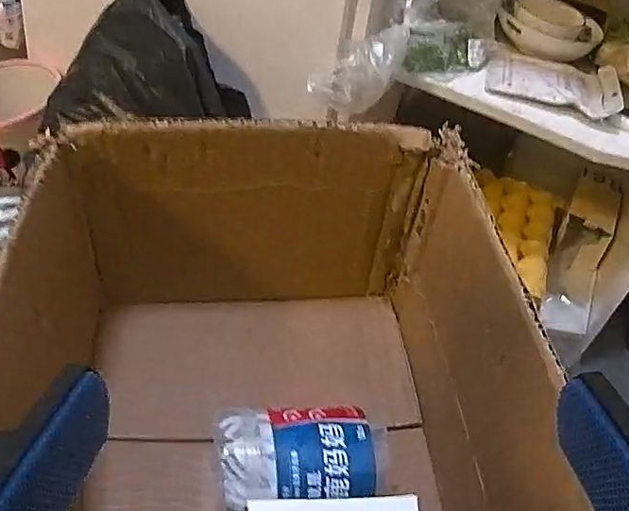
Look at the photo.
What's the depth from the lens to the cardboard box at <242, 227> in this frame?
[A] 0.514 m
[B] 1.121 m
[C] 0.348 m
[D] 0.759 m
[C] 0.348 m
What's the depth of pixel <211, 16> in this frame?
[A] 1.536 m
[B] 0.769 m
[B] 0.769 m
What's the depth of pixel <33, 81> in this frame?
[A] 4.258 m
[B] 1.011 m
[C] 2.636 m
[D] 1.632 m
[B] 1.011 m
